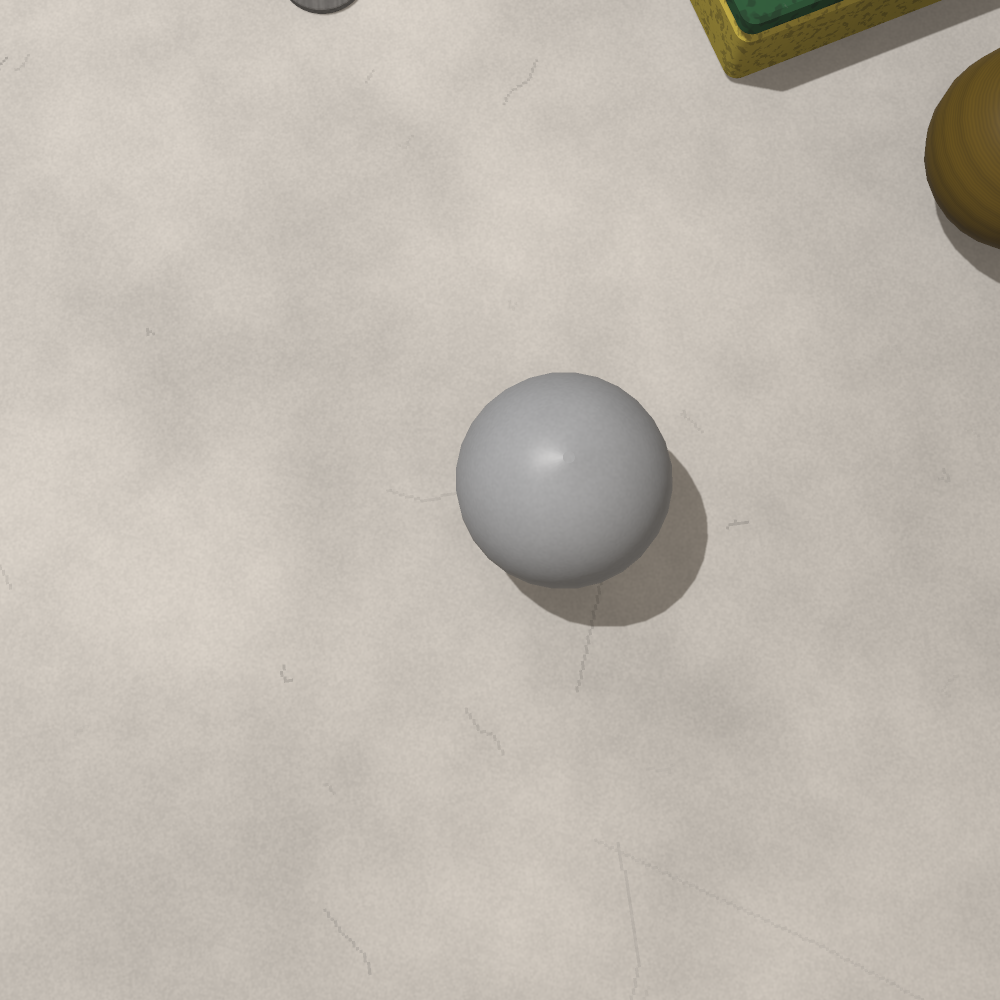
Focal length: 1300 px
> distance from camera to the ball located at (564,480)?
24 cm
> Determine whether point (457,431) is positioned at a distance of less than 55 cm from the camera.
yes
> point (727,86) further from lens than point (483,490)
yes
